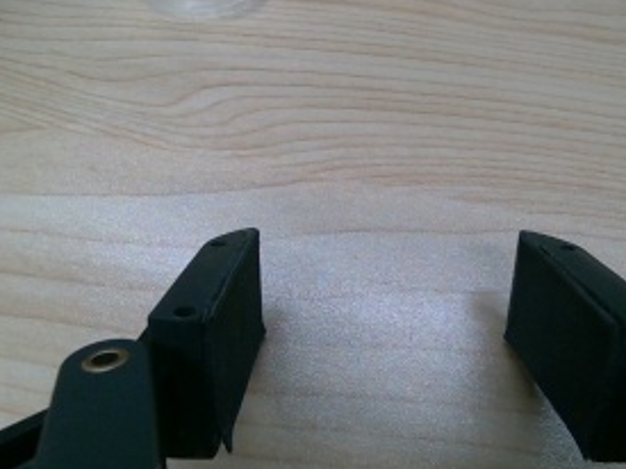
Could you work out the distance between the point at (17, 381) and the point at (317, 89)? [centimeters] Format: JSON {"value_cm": 11}
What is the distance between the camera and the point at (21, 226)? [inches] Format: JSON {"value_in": 5}
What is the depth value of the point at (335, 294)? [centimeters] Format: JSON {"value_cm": 11}
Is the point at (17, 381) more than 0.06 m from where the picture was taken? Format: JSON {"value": true}
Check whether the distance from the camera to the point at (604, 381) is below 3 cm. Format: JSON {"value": false}
